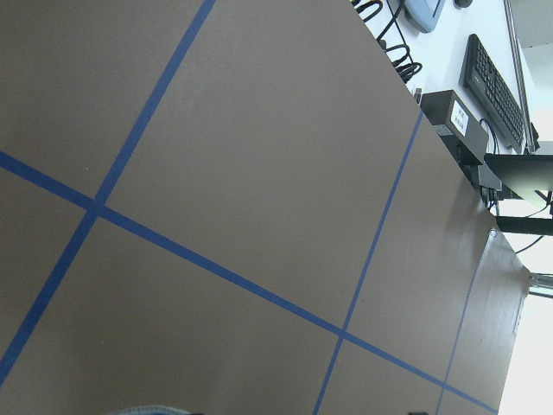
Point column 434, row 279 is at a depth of 771 mm.
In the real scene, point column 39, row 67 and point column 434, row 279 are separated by 713 mm, point to point.
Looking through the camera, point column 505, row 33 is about 1203 mm away.
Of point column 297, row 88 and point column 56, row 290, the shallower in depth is point column 56, row 290.
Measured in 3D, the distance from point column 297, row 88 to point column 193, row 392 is 360 mm.
